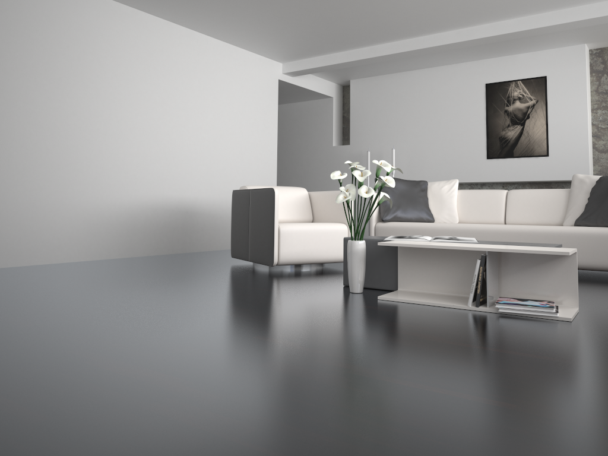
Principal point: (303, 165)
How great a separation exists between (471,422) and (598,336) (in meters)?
1.18

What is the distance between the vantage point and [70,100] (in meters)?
4.70

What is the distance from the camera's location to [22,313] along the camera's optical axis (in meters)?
2.42

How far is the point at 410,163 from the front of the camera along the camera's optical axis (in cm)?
745

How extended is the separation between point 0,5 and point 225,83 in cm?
259

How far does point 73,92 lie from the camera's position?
15.5ft

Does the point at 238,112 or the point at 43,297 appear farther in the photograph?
the point at 238,112

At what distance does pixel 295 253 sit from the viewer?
4102mm

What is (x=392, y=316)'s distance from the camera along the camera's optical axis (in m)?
2.45

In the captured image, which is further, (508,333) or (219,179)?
(219,179)

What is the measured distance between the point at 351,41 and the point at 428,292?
12.9 ft

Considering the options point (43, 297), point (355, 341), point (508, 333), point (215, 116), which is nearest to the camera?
point (355, 341)

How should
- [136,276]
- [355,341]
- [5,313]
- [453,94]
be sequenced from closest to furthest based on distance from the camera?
[355,341] → [5,313] → [136,276] → [453,94]

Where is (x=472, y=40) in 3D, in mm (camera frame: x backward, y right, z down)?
(-5742, 1855, -1369)

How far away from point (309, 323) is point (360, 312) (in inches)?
14.0

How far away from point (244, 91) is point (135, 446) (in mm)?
5718

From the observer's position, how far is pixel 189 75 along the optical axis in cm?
585

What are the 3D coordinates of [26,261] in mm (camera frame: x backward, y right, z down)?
(-4328, -2298, 797)

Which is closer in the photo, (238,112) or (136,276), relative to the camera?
(136,276)

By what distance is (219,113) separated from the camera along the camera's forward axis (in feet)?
20.4

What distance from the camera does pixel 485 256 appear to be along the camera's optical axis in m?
2.64

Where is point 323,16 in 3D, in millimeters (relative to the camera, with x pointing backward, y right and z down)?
(-5455, 201, -1554)

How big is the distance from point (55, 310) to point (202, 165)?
3.53m
